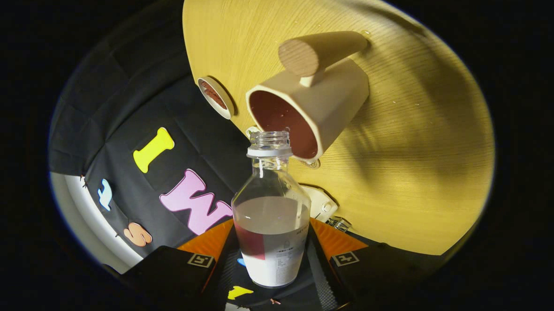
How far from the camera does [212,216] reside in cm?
66.9

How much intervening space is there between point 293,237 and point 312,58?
13.3 centimetres

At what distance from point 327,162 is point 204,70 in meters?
0.58

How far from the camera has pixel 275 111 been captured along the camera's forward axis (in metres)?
0.19

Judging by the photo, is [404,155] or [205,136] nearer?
[404,155]

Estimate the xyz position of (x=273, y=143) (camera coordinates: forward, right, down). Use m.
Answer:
(0.103, -0.003, -0.010)

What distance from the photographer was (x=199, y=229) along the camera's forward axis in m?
0.64

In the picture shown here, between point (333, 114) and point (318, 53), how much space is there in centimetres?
6.7

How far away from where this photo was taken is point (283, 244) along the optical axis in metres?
0.10

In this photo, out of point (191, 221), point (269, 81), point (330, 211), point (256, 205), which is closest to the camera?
point (256, 205)

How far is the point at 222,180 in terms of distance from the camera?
0.71 m

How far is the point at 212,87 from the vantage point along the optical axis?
452 millimetres

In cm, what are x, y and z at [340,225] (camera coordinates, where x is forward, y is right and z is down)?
(53.4, 26.6, 33.3)

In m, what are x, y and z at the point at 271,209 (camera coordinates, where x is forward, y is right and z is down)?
(0.096, -0.004, 0.041)

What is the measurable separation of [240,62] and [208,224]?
79.6cm

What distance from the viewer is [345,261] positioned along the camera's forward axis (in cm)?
6.2

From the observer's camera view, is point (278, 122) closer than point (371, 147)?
Yes

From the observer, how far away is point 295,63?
0.248 ft

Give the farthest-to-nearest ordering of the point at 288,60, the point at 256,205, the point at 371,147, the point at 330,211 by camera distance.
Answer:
1. the point at 330,211
2. the point at 371,147
3. the point at 256,205
4. the point at 288,60

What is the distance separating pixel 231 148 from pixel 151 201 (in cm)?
59.8

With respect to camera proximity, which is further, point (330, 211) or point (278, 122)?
point (330, 211)

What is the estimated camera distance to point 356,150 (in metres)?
0.28

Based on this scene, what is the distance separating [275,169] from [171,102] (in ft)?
3.18
